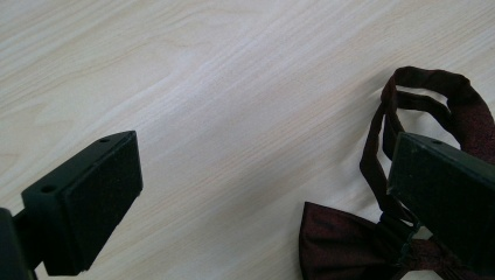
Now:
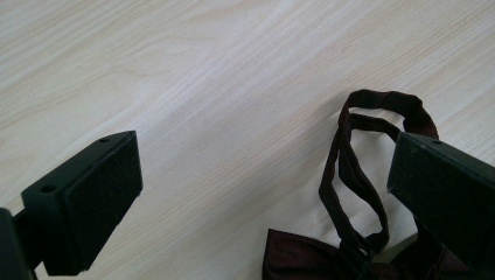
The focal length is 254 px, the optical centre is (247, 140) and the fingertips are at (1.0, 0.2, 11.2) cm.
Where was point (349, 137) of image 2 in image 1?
[395, 110]
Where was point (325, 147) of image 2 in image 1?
[364, 124]
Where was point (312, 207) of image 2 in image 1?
[352, 180]
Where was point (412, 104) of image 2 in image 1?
[457, 84]
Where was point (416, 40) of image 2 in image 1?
[462, 20]
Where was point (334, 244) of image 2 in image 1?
[373, 219]
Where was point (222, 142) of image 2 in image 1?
[261, 115]
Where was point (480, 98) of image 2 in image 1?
out of view
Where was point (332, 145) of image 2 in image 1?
[372, 123]
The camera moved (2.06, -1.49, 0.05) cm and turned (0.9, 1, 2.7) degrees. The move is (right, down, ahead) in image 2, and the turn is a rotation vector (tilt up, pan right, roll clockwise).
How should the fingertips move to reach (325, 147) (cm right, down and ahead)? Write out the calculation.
Match in image 1: (364, 124)
Lens distortion: small
Corrected for the turn = (364, 124) rotated by (-0.9, -1, -2.7) degrees = (358, 123)
Disparity in x = 358 - 325 = 33 px
Pixels from centre = 358 - 247 = 111 px
Depth = (focal length * move right - pixels from centre * move ahead) / disparity = (254 * 2.06 - 111 * 0.05) / 33 = (523.24 - 5.55) / 33 = 517.69 / 33 = 15.7 cm
Right of the camera = (x - centre x) * depth / focal length = (325 - 247) * 15.7 / 254 = 4.8 cm
Down from the camera = (y - centre y) * depth / focal length = (147 - 140) * 15.7 / 254 = 0.4 cm
From the fingertips = (right, down, depth) - fingertips = (4.8, 0.4, 15.7) - (1.0, 0.2, 11.2) = (3.8, 0.2, 4.5) cm
Between the fingers? no
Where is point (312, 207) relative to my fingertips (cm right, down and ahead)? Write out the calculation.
Match in image 1: (352, 180)
Lens distortion: small
Corrected for the turn = (352, 180) rotated by (-0.9, -1, -2.7) degrees = (349, 179)
Disparity in x = 349 - 312 = 37 px
Pixels from centre = 349 - 247 = 102 px
Depth = (focal length * move right - pixels from centre * move ahead) / disparity = (254 * 2.06 - 102 * 0.05) / 37 = (523.24 - 5.1) / 37 = 518.14 / 37 = 14.0 cm
Right of the camera = (x - centre x) * depth / focal length = (312 - 247) * 14.0 / 254 = 3.6 cm
Down from the camera = (y - centre y) * depth / focal length = (207 - 140) * 14.0 / 254 = 3.7 cm
From the fingertips = (right, down, depth) - fingertips = (3.6, 3.7, 14.0) - (1.0, 0.2, 11.2) = (2.6, 3.5, 2.8) cm
Between the fingers? no
